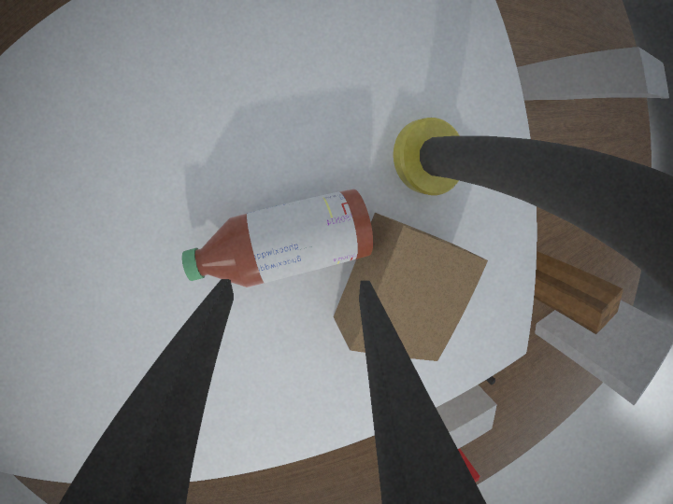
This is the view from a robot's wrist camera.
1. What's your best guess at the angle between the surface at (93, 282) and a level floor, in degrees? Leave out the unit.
0
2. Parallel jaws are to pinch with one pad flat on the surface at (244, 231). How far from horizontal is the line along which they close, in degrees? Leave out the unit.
45
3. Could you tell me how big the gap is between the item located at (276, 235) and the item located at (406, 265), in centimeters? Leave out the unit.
0.8
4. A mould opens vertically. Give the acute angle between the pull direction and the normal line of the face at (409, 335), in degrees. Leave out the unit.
0
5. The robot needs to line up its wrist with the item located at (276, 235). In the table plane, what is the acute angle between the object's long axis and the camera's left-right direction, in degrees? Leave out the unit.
10
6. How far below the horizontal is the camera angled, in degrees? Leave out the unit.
68
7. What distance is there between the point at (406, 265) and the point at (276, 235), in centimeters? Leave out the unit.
12.2
